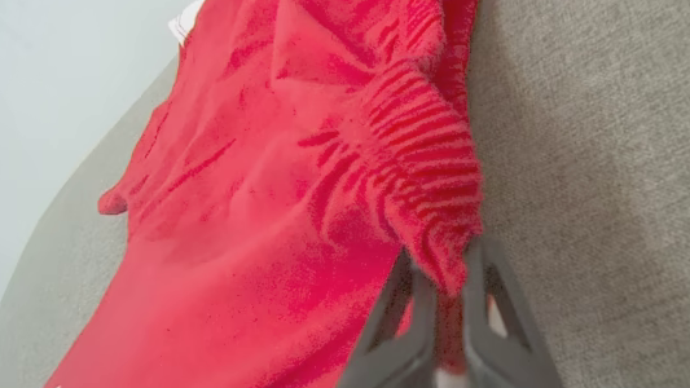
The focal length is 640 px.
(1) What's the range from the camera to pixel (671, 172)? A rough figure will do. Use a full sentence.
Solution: Pixel (671, 172) is at a depth of 139 millimeters.
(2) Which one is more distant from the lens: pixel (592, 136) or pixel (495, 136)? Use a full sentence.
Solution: Between pixel (592, 136) and pixel (495, 136), the object deeper in the scene is pixel (495, 136).
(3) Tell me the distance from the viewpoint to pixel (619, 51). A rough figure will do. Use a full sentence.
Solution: From the lens, pixel (619, 51) is about 167 millimeters away.
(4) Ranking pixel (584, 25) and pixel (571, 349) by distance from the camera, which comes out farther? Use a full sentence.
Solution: Between pixel (584, 25) and pixel (571, 349), the one lying at greater depth is pixel (584, 25).
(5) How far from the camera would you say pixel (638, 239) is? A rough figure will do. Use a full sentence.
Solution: The distance from the camera to pixel (638, 239) is 140 millimeters.
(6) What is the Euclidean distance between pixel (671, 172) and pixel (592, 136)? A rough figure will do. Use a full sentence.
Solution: The distance of pixel (671, 172) from pixel (592, 136) is about 29 millimeters.
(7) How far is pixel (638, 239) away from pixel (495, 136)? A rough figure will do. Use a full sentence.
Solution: From pixel (638, 239) to pixel (495, 136) it is 66 millimeters.
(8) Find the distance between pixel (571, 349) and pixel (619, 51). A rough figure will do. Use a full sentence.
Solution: The actual distance between pixel (571, 349) and pixel (619, 51) is close to 83 millimeters.
